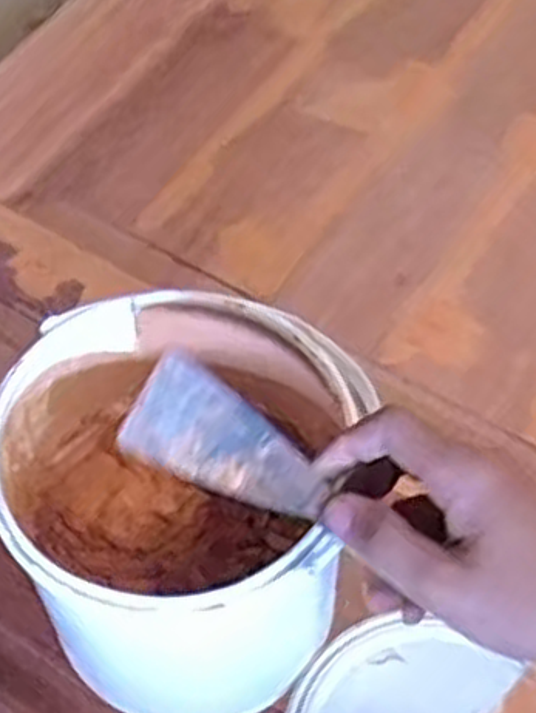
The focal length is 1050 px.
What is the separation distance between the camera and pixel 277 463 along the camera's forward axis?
17.94 inches

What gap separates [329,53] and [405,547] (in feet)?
2.10

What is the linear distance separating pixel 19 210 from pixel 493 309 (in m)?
0.37

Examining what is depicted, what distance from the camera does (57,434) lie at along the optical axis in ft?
1.97

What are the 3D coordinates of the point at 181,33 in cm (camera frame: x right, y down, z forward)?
(-7.8, -28.4, 96.3)

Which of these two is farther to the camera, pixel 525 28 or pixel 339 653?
pixel 525 28

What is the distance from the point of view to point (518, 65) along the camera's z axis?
3.042ft

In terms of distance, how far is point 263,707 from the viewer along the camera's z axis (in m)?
0.60

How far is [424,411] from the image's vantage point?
73.8cm

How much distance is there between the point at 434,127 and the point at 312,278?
6.82 inches

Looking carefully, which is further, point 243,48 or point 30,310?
point 243,48

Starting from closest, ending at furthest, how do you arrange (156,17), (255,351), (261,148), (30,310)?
(255,351)
(30,310)
(261,148)
(156,17)

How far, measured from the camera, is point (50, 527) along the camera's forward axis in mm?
575

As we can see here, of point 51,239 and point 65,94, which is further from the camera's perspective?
point 65,94

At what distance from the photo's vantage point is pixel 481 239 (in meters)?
0.81

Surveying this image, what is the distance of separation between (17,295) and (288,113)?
28.1 centimetres

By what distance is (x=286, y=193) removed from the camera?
85.3 cm

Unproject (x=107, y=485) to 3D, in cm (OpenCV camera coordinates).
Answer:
(-9.1, 7.3, 59.0)

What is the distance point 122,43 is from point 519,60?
0.34 m

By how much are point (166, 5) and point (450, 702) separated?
665 mm

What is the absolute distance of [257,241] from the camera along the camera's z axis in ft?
2.71

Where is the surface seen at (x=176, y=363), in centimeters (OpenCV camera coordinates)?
(-4.0, 0.3, 45.9)

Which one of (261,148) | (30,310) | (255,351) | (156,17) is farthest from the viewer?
(156,17)
